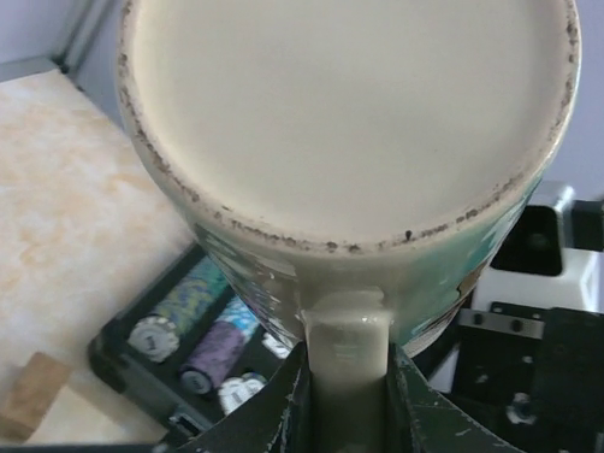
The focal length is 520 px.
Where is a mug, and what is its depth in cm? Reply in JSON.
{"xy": [347, 123], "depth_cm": 7.8}
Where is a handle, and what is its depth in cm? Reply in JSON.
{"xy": [347, 322], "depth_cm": 10.2}
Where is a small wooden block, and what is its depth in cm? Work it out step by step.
Location: (13, 422)
Edge pixels: (14, 389), (46, 412)
Size in the image = sqrt((46 - 14)**2 + (412 - 389)**2) = 39 px
Real size ~ 2.8 cm
Depth = focal length * real size / size in the image = 520 * 2.8 / 39 = 37.3 cm
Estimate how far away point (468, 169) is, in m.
0.08
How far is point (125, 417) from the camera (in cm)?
46.1
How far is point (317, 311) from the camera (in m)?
0.10
